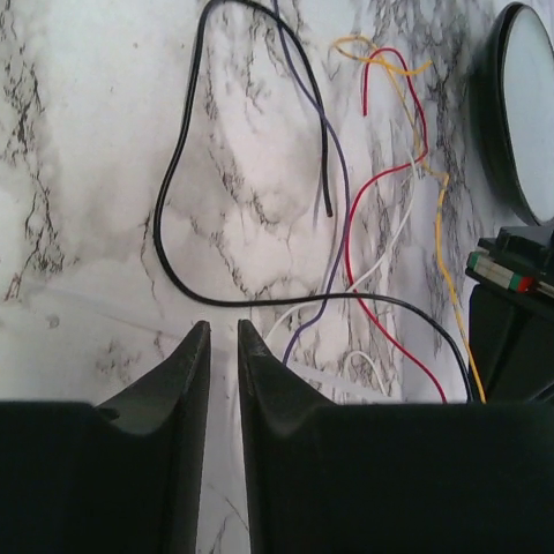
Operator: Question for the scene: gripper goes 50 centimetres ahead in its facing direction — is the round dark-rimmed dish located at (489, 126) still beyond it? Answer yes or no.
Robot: No.
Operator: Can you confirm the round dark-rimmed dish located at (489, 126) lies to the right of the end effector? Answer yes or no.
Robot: Yes.
